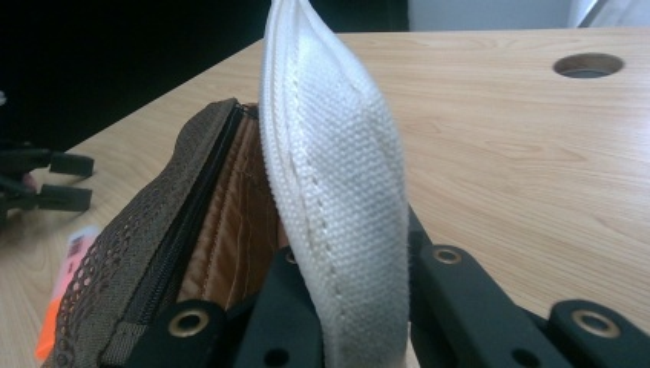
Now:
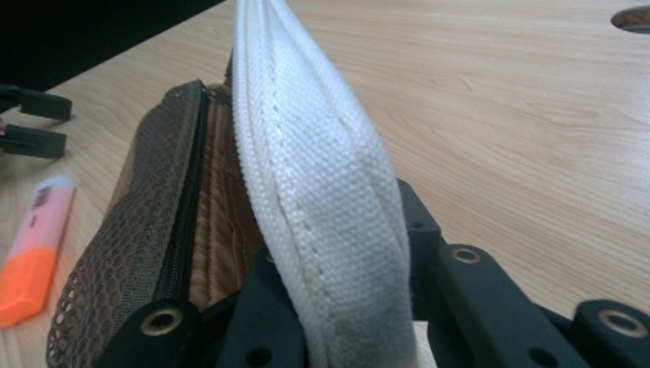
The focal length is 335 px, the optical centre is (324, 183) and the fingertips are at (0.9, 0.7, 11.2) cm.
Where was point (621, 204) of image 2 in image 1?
[558, 223]
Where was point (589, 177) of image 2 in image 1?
[534, 201]
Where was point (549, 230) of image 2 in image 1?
[503, 247]
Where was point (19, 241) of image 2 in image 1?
[58, 286]
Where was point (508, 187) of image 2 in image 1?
[470, 214]
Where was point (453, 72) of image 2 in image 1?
[425, 117]
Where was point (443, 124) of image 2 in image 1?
[417, 164]
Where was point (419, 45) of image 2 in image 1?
[396, 94]
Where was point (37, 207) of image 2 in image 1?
[72, 255]
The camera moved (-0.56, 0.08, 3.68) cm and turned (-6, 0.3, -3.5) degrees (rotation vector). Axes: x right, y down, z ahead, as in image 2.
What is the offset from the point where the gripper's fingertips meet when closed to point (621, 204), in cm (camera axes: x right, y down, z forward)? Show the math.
Same point in image 1: (558, 223)
Lens distortion: small
Without the rotation = (558, 223) rotated by (6, -0.3, 3.5) degrees = (552, 202)
Shift in x = 552 - 621 = -69 px
Pixels from centre = 552 - 324 = 228 px
Depth = (focal length * move right - pixels from centre * move ahead) / shift = (335 * (-0.56) - 228 * 3.68) / (-69) = (-187.6 - 839.04) / (-69) = -1026.64 / (-69) = 14.9 cm
Right of the camera ≈ 13.4 cm
Down from the camera ≈ 1.0 cm
Offset = (right, down, depth) - fingertips = (13.4, 1.0, 14.9) - (0.9, 0.7, 11.2) = (12.5, 0.3, 3.7) cm
Between the fingers? no
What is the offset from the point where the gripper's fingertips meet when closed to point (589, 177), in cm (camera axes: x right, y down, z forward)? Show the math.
Same point in image 1: (534, 201)
Lens distortion: small
Without the rotation = (534, 201) rotated by (6, -0.3, 3.5) degrees = (531, 179)
Shift in x = 531 - 589 = -58 px
Pixels from centre = 531 - 324 = 207 px
Depth = (focal length * move right - pixels from centre * move ahead) / shift = (335 * (-0.56) - 207 * 3.68) / (-58) = (-187.6 - 761.76) / (-58) = -949.36 / (-58) = 16.4 cm
Right of the camera ≈ 13.2 cm
Down from the camera ≈ -0.3 cm
Offset = (right, down, depth) - fingertips = (13.2, -0.3, 16.4) - (0.9, 0.7, 11.2) = (12.3, -1.0, 5.2) cm
Between the fingers? no
